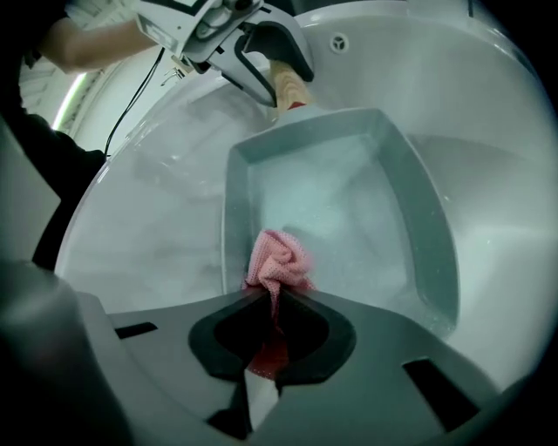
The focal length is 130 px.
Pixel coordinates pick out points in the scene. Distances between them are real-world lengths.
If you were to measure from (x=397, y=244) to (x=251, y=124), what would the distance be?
241 mm

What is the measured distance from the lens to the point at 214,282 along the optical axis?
0.146 m

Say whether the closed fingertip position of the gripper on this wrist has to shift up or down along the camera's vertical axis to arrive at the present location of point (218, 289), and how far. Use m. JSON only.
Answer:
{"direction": "down", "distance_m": 0.032}

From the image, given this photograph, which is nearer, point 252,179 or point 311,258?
point 311,258

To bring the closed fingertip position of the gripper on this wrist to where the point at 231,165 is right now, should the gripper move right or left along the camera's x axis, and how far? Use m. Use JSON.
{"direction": "left", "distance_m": 0.041}

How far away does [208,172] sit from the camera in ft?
0.609

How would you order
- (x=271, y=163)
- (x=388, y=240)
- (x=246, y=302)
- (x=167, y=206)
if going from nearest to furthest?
(x=246, y=302) < (x=388, y=240) < (x=271, y=163) < (x=167, y=206)

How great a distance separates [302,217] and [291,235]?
2.0cm

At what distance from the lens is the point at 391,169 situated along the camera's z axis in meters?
0.102

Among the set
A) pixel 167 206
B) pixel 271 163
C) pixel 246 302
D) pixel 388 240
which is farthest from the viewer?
pixel 167 206

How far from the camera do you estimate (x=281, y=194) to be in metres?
0.134

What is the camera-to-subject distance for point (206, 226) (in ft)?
0.560

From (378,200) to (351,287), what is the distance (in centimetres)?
8.1

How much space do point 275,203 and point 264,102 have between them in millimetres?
128

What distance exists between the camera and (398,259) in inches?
3.42

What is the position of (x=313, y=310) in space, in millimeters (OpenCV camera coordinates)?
(19, 50, 64)

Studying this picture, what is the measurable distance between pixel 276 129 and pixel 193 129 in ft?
0.565

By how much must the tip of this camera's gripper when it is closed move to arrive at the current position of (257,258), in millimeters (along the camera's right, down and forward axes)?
(-12, -18, 9)

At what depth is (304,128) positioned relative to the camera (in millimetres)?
116

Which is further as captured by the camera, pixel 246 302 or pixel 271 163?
pixel 271 163

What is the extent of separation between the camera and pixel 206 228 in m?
0.170

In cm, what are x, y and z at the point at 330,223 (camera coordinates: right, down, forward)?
(4.6, 0.3, 11.4)

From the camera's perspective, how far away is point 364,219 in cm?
10.5

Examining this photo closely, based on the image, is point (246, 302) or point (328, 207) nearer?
point (246, 302)

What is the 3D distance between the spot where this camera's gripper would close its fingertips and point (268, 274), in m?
0.007

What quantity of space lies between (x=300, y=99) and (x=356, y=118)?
62 millimetres

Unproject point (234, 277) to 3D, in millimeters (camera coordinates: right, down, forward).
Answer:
(-40, 53, 112)
